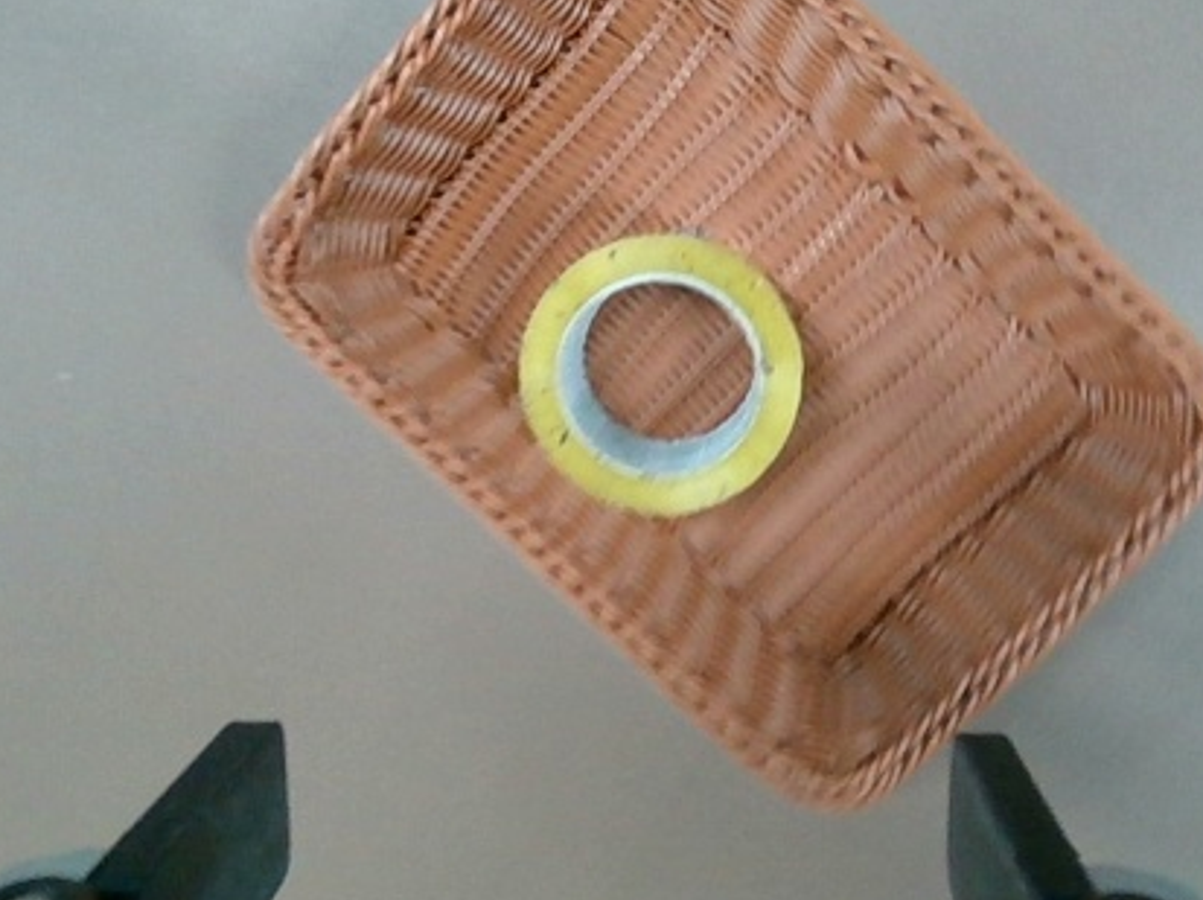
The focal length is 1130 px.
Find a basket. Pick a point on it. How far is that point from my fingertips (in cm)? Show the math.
Where the fingertips would meet: pixel (620, 794), depth ≈ 16.4 cm
Basket: pixel (450, 39), depth ≈ 42.9 cm
Ahead = object depth - fingertip depth = 42.9 - 16.4 = 26.5 cm
Right of the fingertips ≈ -8.1 cm
Down from the fingertips ≈ -18.7 cm
Total distance = √(ahead² + right² + down²) = √(26.5² + (-8.1)² + (-18.7)²) = 33.4 cm
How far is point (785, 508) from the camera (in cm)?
50.5
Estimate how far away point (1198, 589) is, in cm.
50.8
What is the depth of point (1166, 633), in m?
0.51
